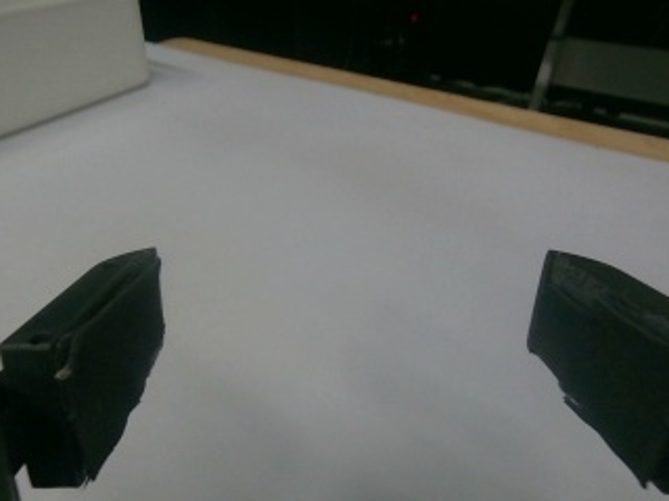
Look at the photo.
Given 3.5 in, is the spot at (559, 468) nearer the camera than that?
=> No
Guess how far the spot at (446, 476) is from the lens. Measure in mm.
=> Approximately 173 mm
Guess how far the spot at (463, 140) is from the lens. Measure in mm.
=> Approximately 391 mm
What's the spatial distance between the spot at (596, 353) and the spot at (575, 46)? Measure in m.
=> Approximately 1.521 m
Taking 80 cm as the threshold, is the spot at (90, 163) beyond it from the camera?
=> No
